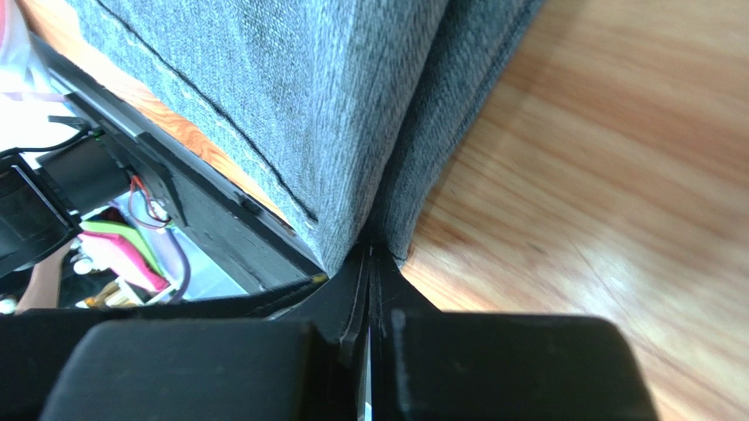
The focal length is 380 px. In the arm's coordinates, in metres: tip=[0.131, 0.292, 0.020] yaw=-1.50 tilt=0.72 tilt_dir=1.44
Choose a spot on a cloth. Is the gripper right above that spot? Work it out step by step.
Cloth: pixel (334, 88)
Spot straight below the gripper: (383, 239)
Gap right in the image ≈ -0.002 m
Gap up in the image ≈ 0.070 m
Image right, in the arm's axes = (cos(yaw), sin(yaw)) = (cos(-1.50), sin(-1.50)) = (0.071, -0.997)
Image up, in the arm's axes = (-sin(yaw), cos(yaw)) = (0.997, 0.071)
Move = gap right × image right + gap up × image up = -0.002 × (0.071, -0.997) + 0.070 × (0.997, 0.071) = (0.070, 0.007) m
Goal = tip + move = (0.131, 0.292) + (0.070, 0.007) = (0.201, 0.299) m
Distance to move = √(0.070² + 0.007²) = 0.070 m
Lined up (within 0.02 m)? 0.070 ≥ 0.02, so no
